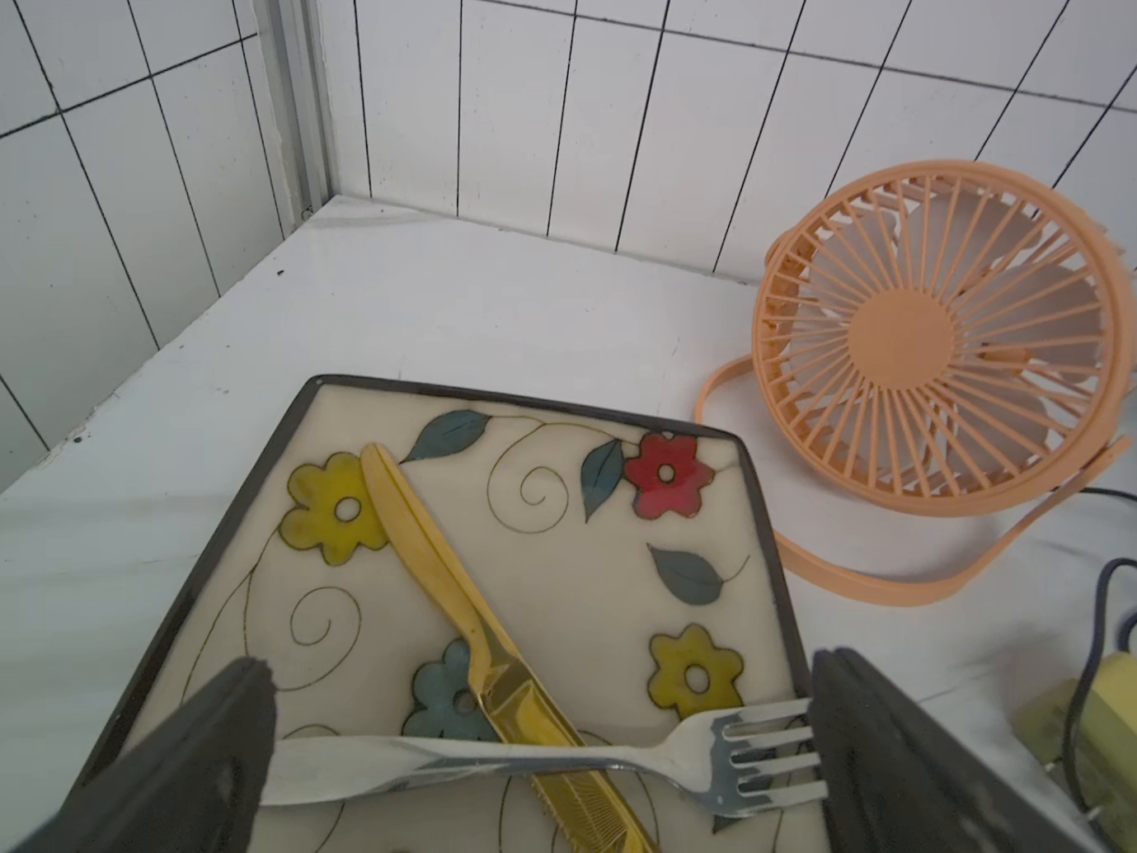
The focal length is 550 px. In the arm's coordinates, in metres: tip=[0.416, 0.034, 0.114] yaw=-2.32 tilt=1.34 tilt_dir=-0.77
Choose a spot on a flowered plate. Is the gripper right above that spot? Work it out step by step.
Flowered plate: pixel (758, 537)
Where the gripper would land: (477, 816)
Gap right in the image ≈ 0.116 m
Gap up in the image ≈ 0.094 m
Image right, in the arm's axes = (cos(yaw), sin(yaw)) = (cos(-2.32), sin(-2.32)) = (-0.681, -0.732)
Image up, in the arm's axes = (-sin(yaw), cos(yaw)) = (0.732, -0.681)
Move = gap right × image right + gap up × image up = 0.116 × (-0.681, -0.732) + 0.094 × (0.732, -0.681) = (-0.010, -0.149) m
Target = tip + move = (0.416, 0.034) + (-0.010, -0.149) = (0.406, -0.115) m
Length of the move = √((-0.010)² + (-0.149)²) = 0.149 m
Lined up (within 0.02 m)? 0.149 ≥ 0.02, so no
